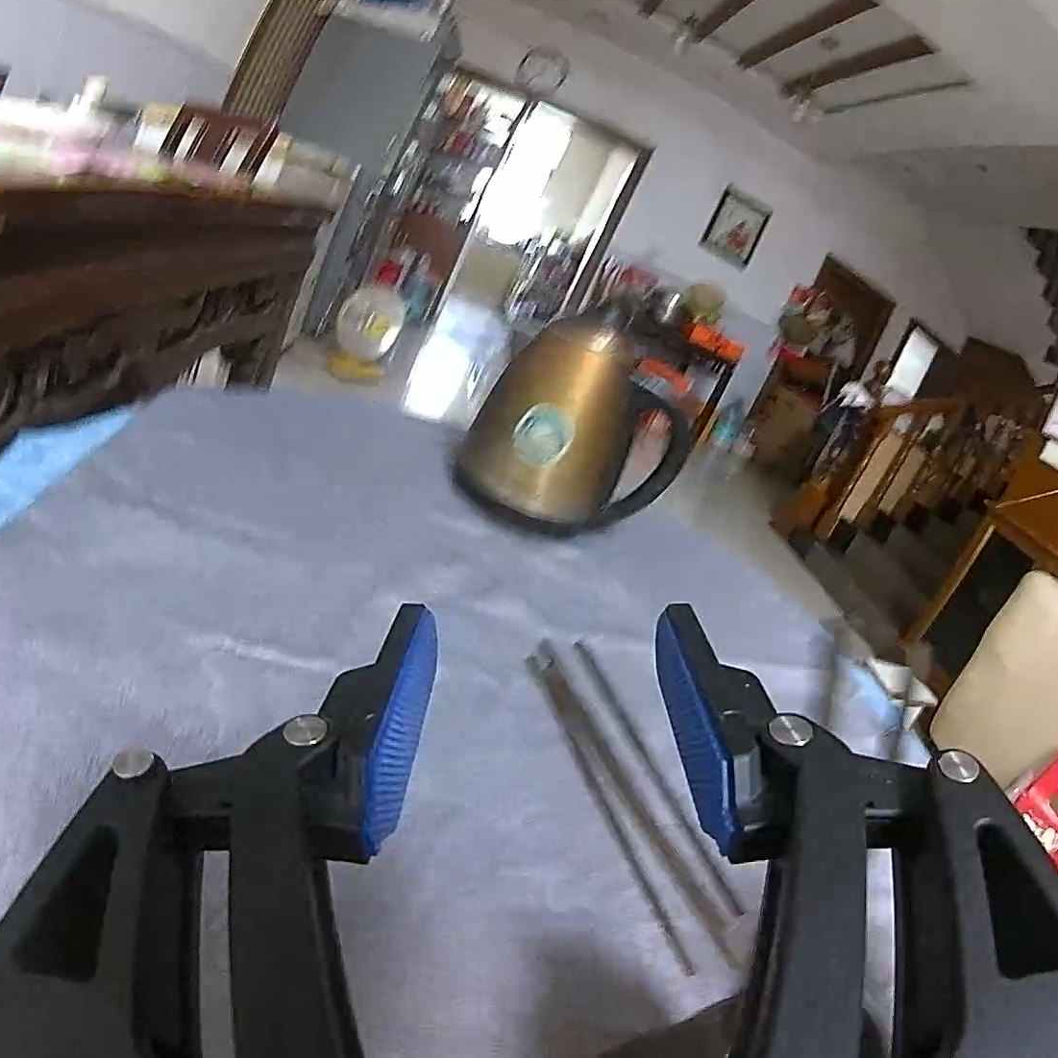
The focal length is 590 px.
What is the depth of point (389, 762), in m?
0.081
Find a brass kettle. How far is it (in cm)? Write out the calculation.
Position in the image: (544, 448)
Opposite edges: (470, 495), (644, 386)
Size in pixels = sqrt((644 - 470)^2 + (495 - 386)^2) = 205 px
Physical size ≈ 20.5 cm
Distance from the camera = focal length * physical size / size in pixels = 590 * 20.5 / 205 = 59.0 cm
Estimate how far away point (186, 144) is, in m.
1.094
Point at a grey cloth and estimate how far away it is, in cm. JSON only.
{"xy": [186, 591], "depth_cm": 30.1}
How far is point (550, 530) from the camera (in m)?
0.581
